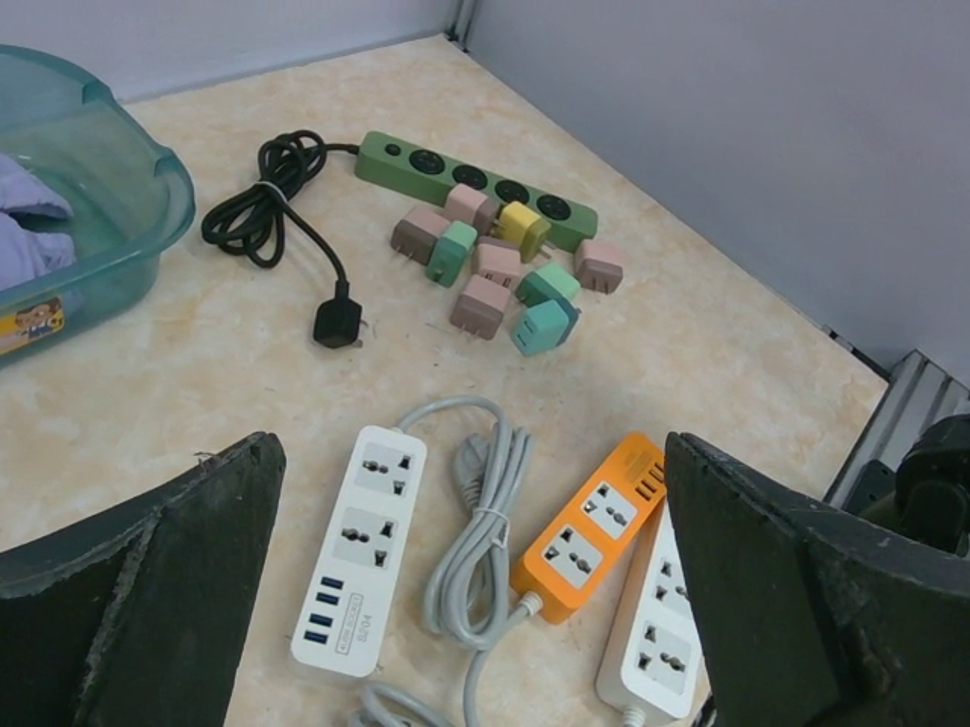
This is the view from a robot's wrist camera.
Operator: Along the horizontal axis of the image, is the yellow plug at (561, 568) left or right of the socket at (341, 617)?
Robot: Right.
Operator: Given a maximum jaw aperture of 0.085 metres, is the socket narrow enough to be grasped between the jaws?
Robot: Yes.
